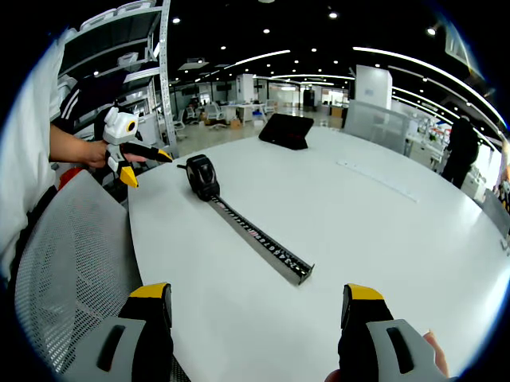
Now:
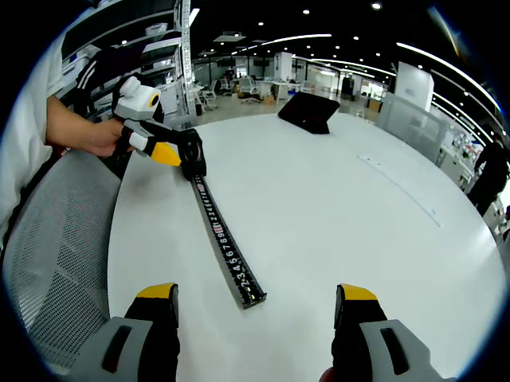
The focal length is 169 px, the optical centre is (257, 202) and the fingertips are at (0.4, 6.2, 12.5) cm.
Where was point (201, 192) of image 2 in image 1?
[224, 210]
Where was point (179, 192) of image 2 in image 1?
[199, 212]
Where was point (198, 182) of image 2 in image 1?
[216, 201]
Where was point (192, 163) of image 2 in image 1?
[208, 185]
